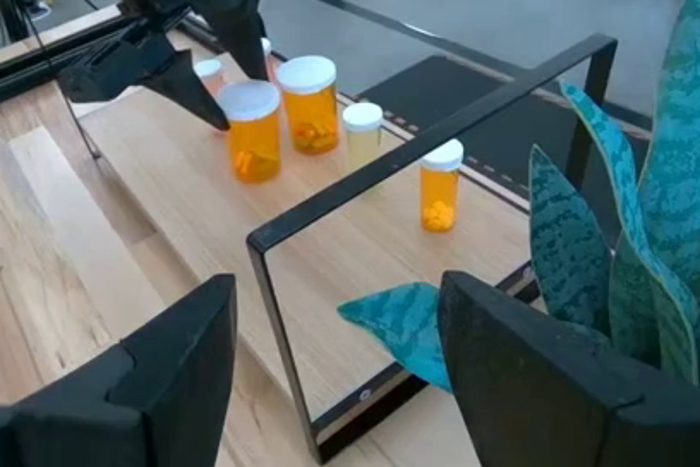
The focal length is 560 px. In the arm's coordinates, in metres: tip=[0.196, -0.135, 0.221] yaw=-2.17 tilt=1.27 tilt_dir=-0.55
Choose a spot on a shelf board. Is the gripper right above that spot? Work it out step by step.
Shelf board: at (187, 182)
Going straight down, the gripper lands: below the image
Offset right in the image ≈ -0.121 m
Offset up in the image ≈ 0.287 m
Image right, in the arm's axes = (cos(yaw), sin(yaw)) = (cos(-2.17), sin(-2.17)) = (-0.564, -0.826)
Image up, in the arm's axes = (-sin(yaw), cos(yaw)) = (0.826, -0.564)
Move = offset right * image right + offset up * image up = -0.121 * (-0.564, -0.826) + 0.287 * (0.826, -0.564) = (0.305, -0.062) m
Goal = tip + move = (0.196, -0.135) + (0.305, -0.062) = (0.501, -0.197) m
Distance to move = sqrt(0.305^2 + (-0.062)^2) = 0.311 m
Lined up (within 0.02 m)? 0.311 >= 0.02, so no
